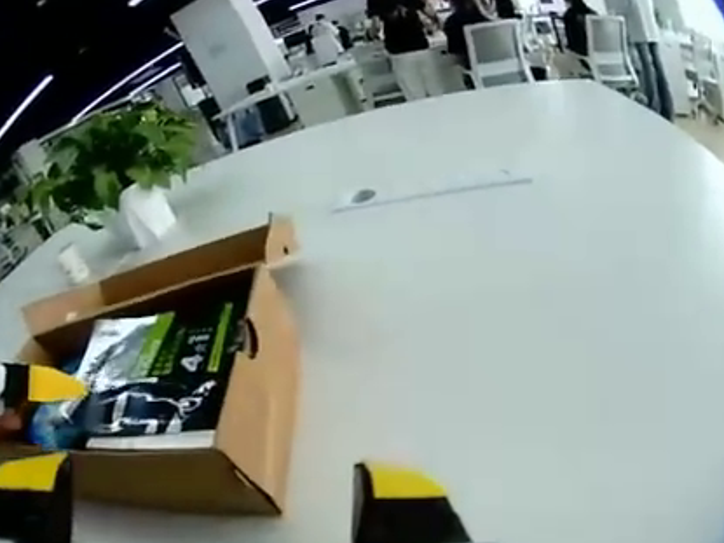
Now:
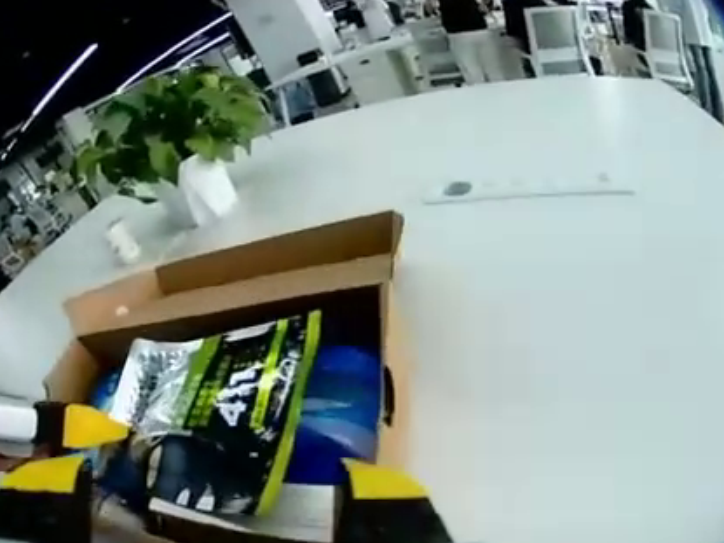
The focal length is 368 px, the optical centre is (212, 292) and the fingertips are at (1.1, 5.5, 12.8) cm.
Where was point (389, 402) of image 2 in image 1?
[253, 344]
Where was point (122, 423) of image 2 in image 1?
[80, 381]
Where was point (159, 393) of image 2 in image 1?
[107, 363]
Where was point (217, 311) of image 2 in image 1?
[138, 300]
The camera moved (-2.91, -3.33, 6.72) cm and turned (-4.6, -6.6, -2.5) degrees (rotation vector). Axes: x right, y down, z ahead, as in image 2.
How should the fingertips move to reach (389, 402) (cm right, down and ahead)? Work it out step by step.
Match in image 1: (253, 344)
Lens distortion: too large to triangulate
Estimated depth ≈ 14.4 cm
Right of the camera ≈ 7.8 cm
Down from the camera ≈ 4.8 cm
Offset = (right, down, depth) - fingertips = (7.8, 4.8, 14.4) - (1.1, 5.5, 12.8) = (6.7, -0.7, 1.6) cm
Between the fingers? no
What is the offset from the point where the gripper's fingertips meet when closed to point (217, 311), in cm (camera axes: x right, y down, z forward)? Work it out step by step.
Match in image 1: (138, 300)
Lens distortion: small
Without the rotation = (138, 300) rotated by (4.6, 6.6, 2.5) degrees = (182, 268)
Disparity in y = 268 - 311 = -43 px
Pixels from centre = 268 - 292 = -24 px
Depth = (focal length · move down - pixels from centre · move ahead) / disparity = (368 · (-3.33) - (-24) · 6.72) / (-43) = (-1225.44 - (-161.28)) / (-43) = -1064.16 / (-43) = 24.7 cm
Right of the camera = (x - centre x) · depth / focal length = (217 - 212) · 24.7 / 368 = 0.3 cm
Down from the camera = (y - centre y) · depth / focal length = (311 - 292) · 24.7 / 368 = 1.3 cm
Offset = (right, down, depth) - fingertips = (0.3, 1.3, 24.7) - (1.1, 5.5, 12.8) = (-0.8, -4.2, 11.9) cm
Between the fingers? no
